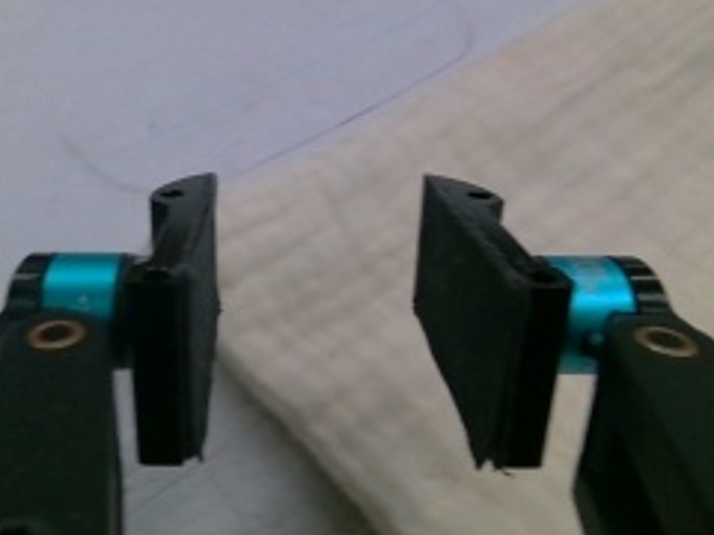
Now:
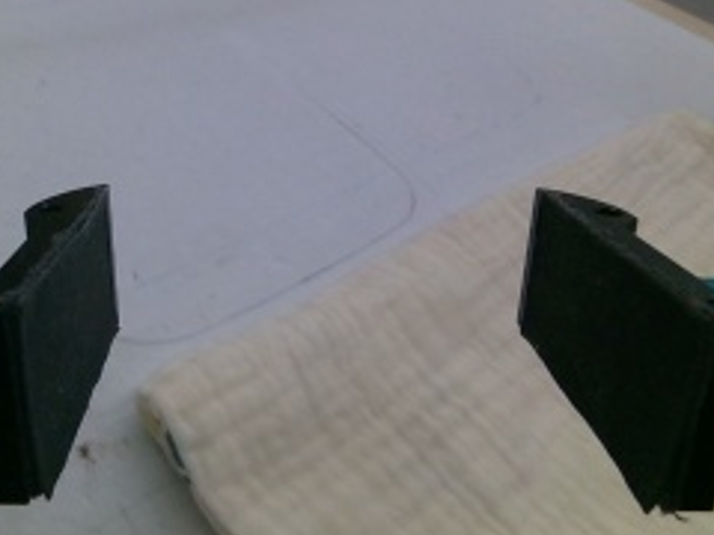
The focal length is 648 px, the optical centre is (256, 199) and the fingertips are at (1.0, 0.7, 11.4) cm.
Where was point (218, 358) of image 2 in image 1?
[240, 195]
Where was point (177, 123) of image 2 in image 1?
out of view
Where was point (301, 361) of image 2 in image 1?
[337, 197]
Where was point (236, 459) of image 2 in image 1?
[262, 302]
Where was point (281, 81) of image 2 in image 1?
out of view
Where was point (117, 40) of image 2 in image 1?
out of view
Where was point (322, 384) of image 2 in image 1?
[363, 224]
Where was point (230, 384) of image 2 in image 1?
[254, 223]
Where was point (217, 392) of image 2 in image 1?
[237, 231]
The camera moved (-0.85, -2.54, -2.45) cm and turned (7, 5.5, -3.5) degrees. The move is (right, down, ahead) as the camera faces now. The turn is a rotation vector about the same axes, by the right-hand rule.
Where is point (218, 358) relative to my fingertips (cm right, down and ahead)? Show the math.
In image 1: (240, 195)
Lens distortion: small
With the camera's turn undone = (240, 195) rotated by (-7, -5.5, 3.5) degrees = (175, 272)
Shift in y = 272 - 358 = -86 px
Pixels from centre = 272 - 199 = 73 px
Depth = (focal length · move down - pixels from centre · move ahead) / shift = (648 · (-2.54) - 73 · (-2.45)) / (-86) = (-1645.92 - (-178.85)) / (-86) = -1467.07 / (-86) = 17.1 cm
Right of the camera = (x - centre x) · depth / focal length = (218 - 256) · 17.1 / 648 = -1.0 cm
Down from the camera = (y - centre y) · depth / focal length = (358 - 199) · 17.1 / 648 = 4.2 cm
From the fingertips = (right, down, depth) - fingertips = (-1.0, 4.2, 17.1) - (1.0, 0.7, 11.4) = (-2.0, 3.5, 5.7) cm
Between the fingers? no
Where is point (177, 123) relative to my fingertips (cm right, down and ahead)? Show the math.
In image 1: out of view, so can't triangulate
Estimated depth ≈ 26.7 cm
Right of the camera = (x - centre x) · depth / focal length = (177 - 256) · 26.7 / 648 = -3.3 cm
Down from the camera = (y - centre y) · depth / focal length = (123 - 199) · 26.7 / 648 = -3.1 cm
From the fingertips = (right, down, depth) - fingertips = (-3.3, -3.1, 26.7) - (1.0, 0.7, 11.4) = (-4.3, -3.8, 15.3) cm
Between the fingers? no
